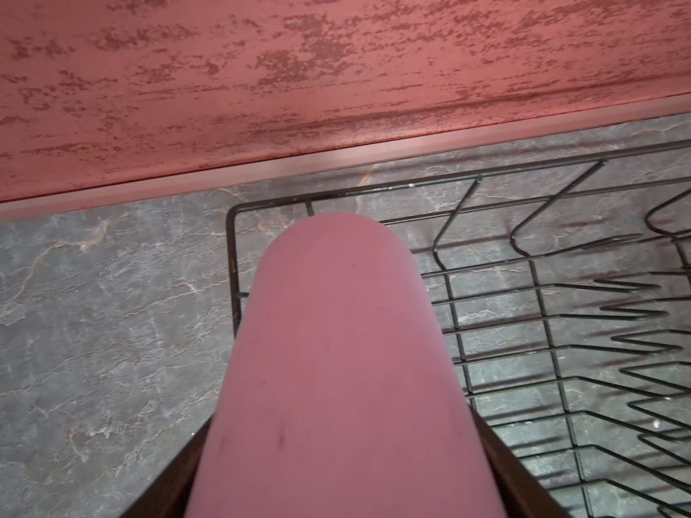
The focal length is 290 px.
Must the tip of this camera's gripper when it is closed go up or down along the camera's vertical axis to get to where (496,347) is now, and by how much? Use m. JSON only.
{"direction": "down", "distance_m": 0.028}

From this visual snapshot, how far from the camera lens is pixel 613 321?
288mm

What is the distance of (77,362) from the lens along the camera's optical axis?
26.8cm

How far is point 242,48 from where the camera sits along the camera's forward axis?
188 millimetres

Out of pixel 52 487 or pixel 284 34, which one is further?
pixel 52 487

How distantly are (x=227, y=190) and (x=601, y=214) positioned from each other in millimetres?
389

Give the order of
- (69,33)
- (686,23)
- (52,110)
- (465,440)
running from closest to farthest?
(465,440) → (69,33) → (52,110) → (686,23)

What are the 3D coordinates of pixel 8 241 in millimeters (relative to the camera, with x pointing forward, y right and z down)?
(285, -339, -17)

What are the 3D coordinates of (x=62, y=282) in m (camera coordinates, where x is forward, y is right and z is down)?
(0.280, -0.278, 0.021)

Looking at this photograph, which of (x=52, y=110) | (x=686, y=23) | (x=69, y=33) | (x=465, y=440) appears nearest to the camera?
(x=465, y=440)

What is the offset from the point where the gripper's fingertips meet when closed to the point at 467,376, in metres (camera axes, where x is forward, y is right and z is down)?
(0.180, 0.116, 0.052)

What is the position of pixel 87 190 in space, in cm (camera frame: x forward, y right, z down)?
(29.7, -27.0, -6.7)

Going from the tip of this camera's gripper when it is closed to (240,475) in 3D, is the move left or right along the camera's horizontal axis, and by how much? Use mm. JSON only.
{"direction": "left", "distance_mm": 18}

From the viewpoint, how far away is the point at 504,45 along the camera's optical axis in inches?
8.84

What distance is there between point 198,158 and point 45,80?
126mm

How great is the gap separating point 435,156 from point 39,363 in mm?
432

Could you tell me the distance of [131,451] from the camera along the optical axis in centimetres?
25.7

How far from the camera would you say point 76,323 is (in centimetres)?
27.4

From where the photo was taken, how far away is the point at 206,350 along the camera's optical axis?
273 millimetres

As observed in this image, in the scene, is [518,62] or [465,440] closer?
[465,440]

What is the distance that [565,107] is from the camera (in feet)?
1.056

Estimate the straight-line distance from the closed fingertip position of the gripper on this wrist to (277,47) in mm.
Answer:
210

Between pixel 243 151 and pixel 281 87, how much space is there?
101 mm

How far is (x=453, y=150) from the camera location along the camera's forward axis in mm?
313

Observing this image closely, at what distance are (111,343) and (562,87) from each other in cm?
49.6

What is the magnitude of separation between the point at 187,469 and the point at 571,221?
0.368 meters
